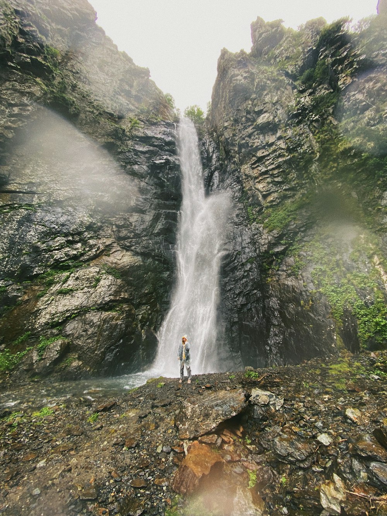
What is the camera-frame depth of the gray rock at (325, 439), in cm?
343.8
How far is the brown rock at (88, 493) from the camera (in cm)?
293.6
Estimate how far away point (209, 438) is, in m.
3.637
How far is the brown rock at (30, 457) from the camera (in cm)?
376.4
